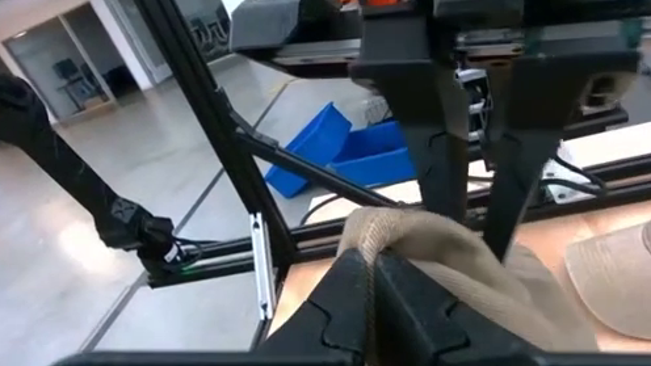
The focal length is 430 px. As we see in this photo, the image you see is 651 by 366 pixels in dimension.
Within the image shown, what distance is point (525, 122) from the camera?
12.5cm

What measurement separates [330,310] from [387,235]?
38 millimetres

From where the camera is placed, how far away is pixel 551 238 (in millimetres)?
549

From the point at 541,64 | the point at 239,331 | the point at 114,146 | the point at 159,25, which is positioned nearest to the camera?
the point at 541,64

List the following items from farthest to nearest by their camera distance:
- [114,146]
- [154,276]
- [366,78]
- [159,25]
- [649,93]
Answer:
[114,146]
[649,93]
[154,276]
[159,25]
[366,78]

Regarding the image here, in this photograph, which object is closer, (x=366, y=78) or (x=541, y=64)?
(x=541, y=64)

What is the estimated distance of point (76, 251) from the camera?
3.280 metres

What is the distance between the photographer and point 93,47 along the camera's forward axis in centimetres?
518.9

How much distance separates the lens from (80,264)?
3052 mm

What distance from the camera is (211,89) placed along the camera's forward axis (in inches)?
21.33

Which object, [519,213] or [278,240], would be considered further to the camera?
[278,240]

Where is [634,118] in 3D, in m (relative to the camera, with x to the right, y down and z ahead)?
(1.613, -0.335, 2.211)

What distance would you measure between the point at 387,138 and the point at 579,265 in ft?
7.244

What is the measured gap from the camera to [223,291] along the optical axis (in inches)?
85.20

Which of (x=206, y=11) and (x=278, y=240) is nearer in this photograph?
(x=278, y=240)

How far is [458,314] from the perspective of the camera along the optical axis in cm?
6.9

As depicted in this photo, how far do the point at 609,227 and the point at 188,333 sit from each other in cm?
188.2

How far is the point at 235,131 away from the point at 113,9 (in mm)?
5510

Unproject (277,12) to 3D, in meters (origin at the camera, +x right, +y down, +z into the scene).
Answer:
(-0.017, -0.062, 0.155)

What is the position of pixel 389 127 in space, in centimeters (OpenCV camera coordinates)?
(38.6, -33.4, 260.3)

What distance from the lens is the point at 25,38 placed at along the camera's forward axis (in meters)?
4.907

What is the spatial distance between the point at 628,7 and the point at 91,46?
19.897 feet

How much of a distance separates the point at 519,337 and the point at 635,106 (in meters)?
2.819
